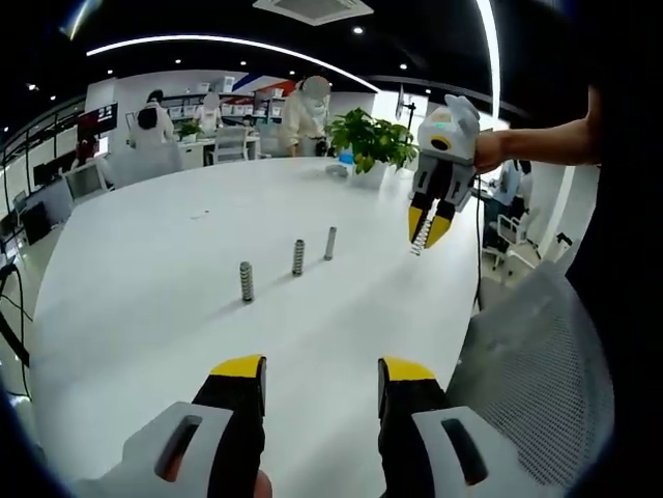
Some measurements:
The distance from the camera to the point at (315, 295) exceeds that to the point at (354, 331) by 4.5 cm.
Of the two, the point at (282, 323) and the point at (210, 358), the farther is the point at (282, 323).
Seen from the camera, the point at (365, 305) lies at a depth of 30.4 cm.
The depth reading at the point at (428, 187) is 26.5 cm.
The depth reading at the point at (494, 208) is 233.9 cm.
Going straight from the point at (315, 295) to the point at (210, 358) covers 16.6 cm.
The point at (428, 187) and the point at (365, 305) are 18.8 cm apart.
